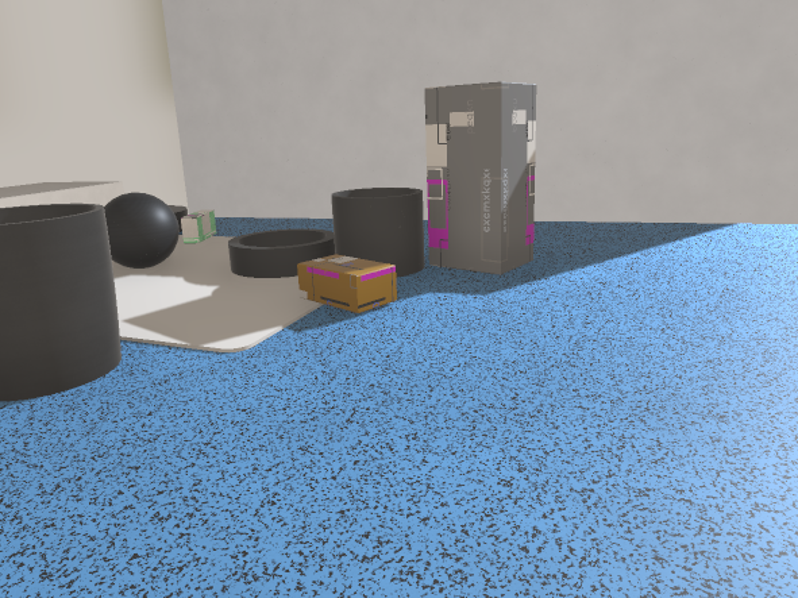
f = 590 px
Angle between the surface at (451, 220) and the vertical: 0 deg
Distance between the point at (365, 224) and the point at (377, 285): 80 mm
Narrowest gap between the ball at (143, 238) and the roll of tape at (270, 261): 49 mm
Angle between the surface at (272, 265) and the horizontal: 90 deg
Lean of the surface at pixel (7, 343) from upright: 3 deg
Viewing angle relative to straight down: 73 deg
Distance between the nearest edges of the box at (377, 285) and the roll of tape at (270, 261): 51 mm
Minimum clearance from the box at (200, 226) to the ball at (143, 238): 76 mm
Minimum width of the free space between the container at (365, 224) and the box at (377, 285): 27 mm
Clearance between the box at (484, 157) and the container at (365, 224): 6 mm
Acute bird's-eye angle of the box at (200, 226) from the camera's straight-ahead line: 2 deg
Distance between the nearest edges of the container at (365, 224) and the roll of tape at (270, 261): 5 mm
